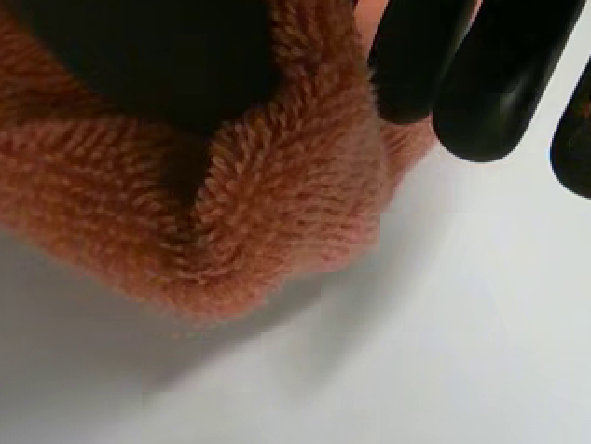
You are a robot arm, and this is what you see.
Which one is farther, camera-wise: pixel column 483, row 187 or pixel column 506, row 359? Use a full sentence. Between pixel column 506, row 359 and pixel column 483, row 187, the one that lies farther from the camera is pixel column 483, row 187.
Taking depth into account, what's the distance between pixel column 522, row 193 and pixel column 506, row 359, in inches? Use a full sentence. Pixel column 522, row 193 and pixel column 506, row 359 sit about 3.2 inches from each other.
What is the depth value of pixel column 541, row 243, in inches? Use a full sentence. Measured from the camera, pixel column 541, row 243 is 10.9 inches away.
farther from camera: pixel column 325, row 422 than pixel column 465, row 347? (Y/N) N
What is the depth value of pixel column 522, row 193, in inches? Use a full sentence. The picture puts pixel column 522, row 193 at a depth of 11.2 inches.
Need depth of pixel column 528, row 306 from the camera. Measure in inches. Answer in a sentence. The distance between the camera and pixel column 528, row 306 comes out to 9.9 inches.
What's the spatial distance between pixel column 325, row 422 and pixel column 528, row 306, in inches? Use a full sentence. The distance separating pixel column 325, row 422 and pixel column 528, row 306 is roughly 4.2 inches.
